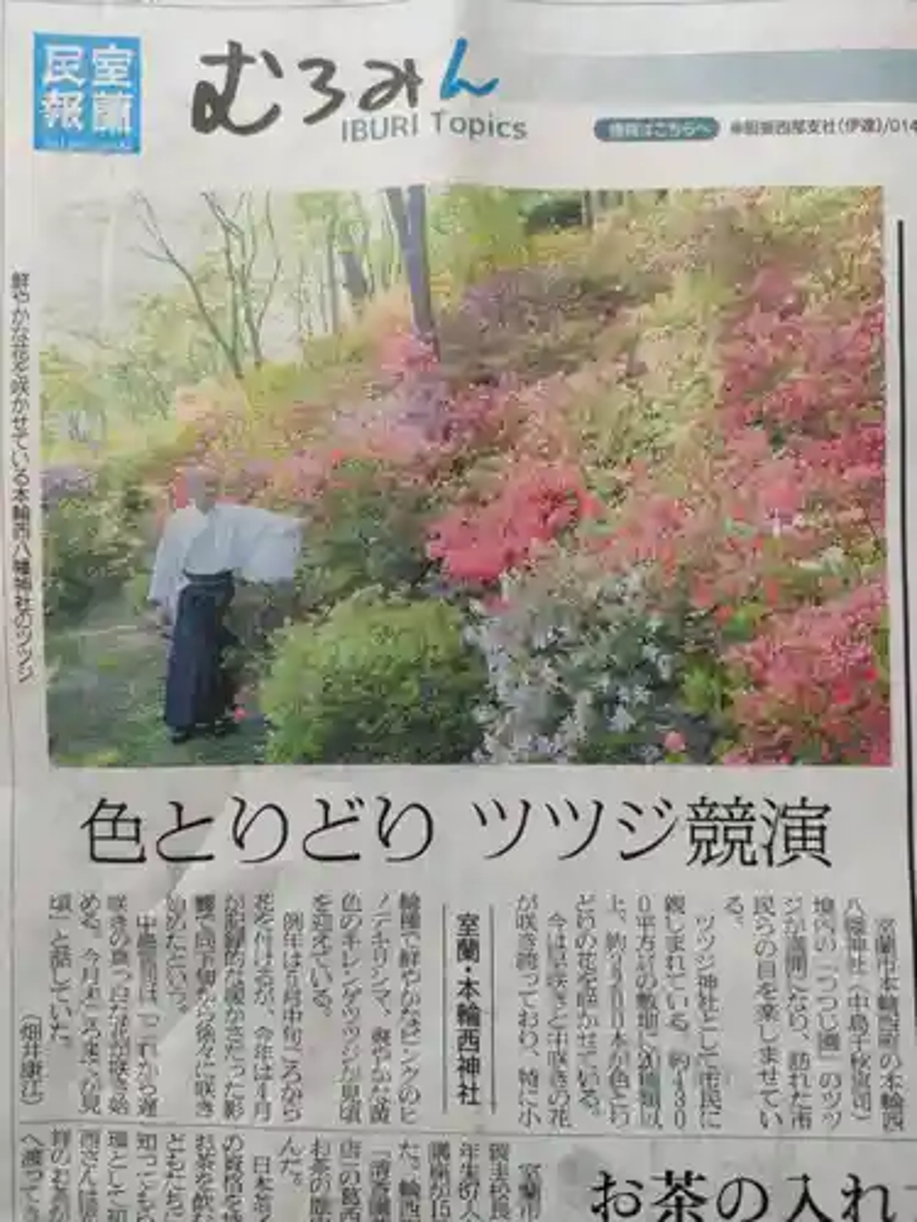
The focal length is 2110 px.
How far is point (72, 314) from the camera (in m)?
0.377
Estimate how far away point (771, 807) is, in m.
0.368
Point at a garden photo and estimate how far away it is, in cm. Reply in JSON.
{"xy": [460, 480], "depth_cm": 37.3}
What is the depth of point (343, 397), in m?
0.375
